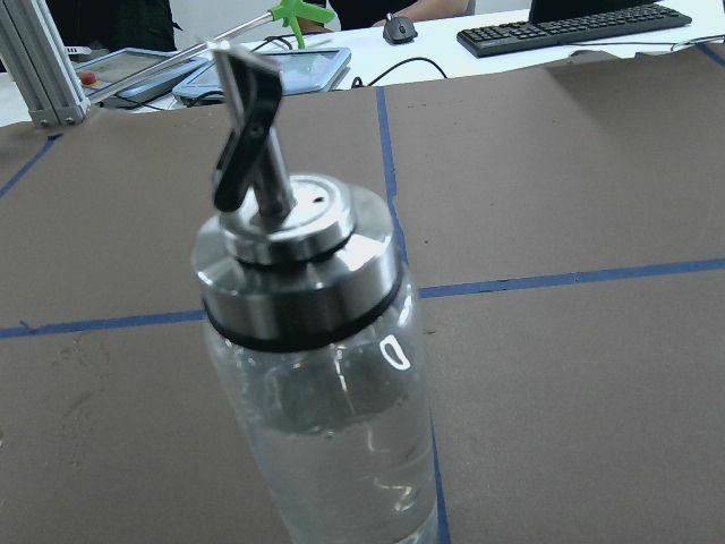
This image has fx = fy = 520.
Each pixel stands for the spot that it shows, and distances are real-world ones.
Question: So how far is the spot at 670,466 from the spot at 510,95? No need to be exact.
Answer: Somewhere around 47 centimetres.

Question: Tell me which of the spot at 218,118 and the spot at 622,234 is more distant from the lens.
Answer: The spot at 218,118 is farther.

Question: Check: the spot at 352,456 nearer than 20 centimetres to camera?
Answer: Yep.

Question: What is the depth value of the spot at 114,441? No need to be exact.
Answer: It's 29 centimetres away.

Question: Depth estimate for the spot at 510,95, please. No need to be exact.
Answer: Around 60 centimetres.

